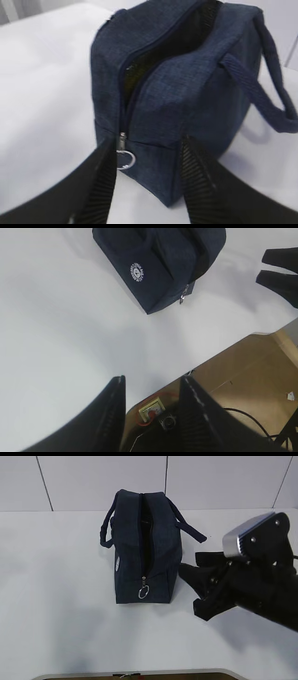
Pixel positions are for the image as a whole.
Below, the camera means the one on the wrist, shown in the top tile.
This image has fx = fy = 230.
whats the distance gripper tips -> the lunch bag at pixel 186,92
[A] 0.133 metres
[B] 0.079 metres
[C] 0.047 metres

B

